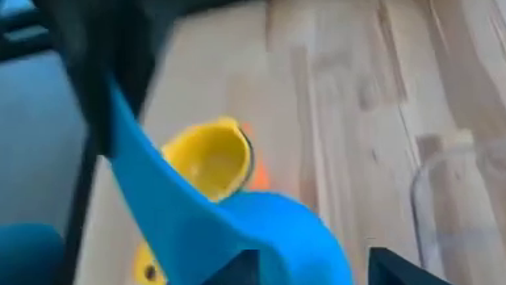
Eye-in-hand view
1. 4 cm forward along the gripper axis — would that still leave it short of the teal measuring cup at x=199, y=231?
No.
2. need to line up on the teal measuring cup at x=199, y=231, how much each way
Left by 3.4 cm; up by 0.1 cm.
